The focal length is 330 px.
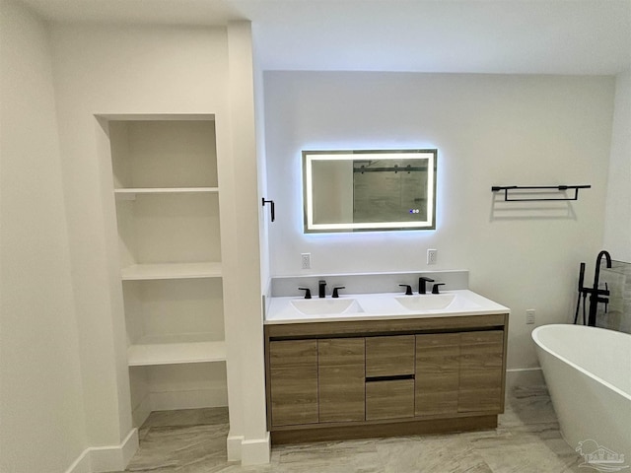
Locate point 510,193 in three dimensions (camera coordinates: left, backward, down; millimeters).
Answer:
(-1586, -2664, -349)

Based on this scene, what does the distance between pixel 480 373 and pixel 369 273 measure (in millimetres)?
1017

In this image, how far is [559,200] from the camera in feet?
8.81

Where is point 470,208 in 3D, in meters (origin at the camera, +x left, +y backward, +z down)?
(-1.26, -2.66, -0.23)

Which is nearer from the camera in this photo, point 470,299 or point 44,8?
point 44,8

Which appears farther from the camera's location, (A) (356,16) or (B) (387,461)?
(B) (387,461)

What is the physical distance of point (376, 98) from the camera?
2.52 metres

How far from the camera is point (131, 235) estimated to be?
89.3 inches

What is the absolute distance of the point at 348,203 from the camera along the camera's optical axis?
2.57 m

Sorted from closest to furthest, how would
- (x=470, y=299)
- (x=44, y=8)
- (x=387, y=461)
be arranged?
(x=44, y=8) → (x=387, y=461) → (x=470, y=299)

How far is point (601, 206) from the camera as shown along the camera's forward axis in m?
2.72

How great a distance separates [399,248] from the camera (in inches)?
104

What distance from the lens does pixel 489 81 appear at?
8.43 feet

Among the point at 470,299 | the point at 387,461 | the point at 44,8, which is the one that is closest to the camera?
the point at 44,8

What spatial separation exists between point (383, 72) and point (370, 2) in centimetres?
95

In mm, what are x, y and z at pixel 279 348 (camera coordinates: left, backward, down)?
(228, -2068, 708)

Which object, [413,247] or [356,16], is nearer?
[356,16]

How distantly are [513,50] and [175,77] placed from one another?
2.14 m

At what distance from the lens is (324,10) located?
1651 millimetres

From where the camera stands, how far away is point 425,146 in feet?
8.48

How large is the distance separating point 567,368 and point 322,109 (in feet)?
7.75

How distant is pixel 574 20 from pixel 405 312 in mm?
1911

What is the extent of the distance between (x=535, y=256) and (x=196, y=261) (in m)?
2.73
